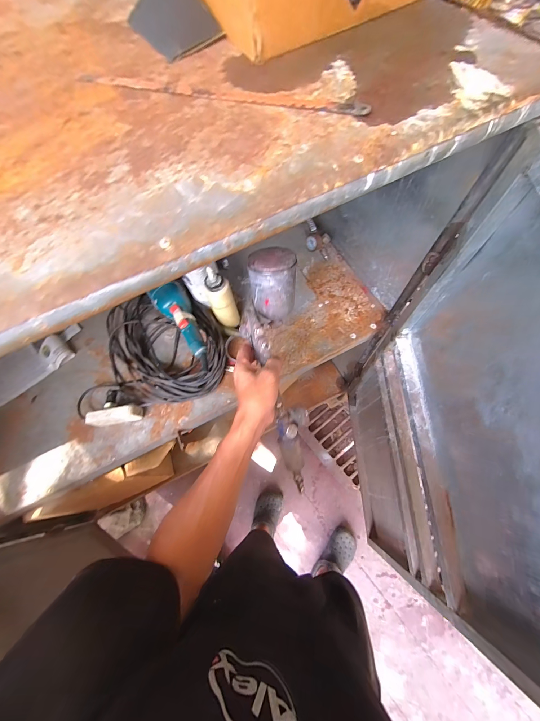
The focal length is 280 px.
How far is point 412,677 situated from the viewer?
108.8 cm

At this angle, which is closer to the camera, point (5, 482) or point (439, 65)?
point (439, 65)

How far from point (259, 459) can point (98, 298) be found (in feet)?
4.263

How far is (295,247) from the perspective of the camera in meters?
0.765

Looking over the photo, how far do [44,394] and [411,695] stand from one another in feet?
5.504

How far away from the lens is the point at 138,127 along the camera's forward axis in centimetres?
25.4

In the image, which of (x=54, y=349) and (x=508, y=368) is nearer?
(x=508, y=368)

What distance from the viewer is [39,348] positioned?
0.712m

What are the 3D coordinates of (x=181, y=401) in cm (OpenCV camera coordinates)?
(-20.0, 9.4, 63.1)

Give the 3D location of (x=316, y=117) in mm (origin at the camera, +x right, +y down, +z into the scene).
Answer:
(40, -209, 239)

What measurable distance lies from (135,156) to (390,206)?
46.2 cm

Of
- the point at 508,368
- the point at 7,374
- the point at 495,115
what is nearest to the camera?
the point at 495,115

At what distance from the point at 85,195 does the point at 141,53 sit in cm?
22.3

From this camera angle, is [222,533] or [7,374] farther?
[7,374]

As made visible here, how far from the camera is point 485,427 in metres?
0.389

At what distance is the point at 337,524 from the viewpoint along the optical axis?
1253 mm

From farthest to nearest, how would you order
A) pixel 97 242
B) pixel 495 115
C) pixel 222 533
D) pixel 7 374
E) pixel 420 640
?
pixel 420 640 > pixel 7 374 > pixel 222 533 > pixel 495 115 > pixel 97 242

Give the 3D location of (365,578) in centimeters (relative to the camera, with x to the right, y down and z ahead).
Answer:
(40.9, 93.4, 119.0)

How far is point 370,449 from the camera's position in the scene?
3.109 feet

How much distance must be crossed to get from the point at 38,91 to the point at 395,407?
0.764 m

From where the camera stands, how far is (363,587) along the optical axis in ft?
3.878

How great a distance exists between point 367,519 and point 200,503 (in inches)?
33.25

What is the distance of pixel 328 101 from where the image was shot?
24.5 centimetres
